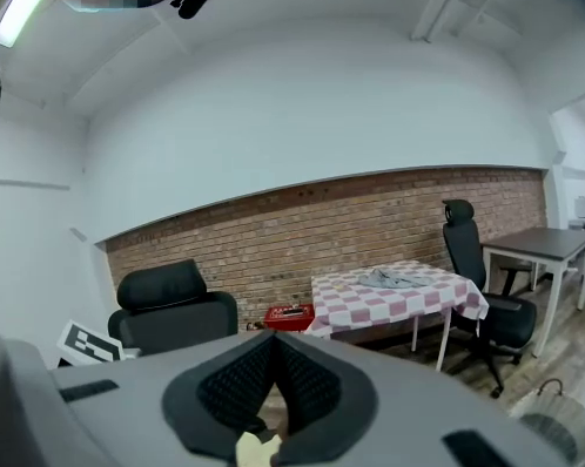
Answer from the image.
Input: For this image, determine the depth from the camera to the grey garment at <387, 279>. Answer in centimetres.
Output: About 85.9cm
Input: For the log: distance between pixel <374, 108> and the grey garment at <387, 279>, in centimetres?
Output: About 117.1cm
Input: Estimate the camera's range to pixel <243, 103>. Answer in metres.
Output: About 1.149m
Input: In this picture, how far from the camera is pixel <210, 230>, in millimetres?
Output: About 1346mm
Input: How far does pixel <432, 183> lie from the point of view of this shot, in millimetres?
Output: About 1222mm
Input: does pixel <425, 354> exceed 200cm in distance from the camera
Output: No
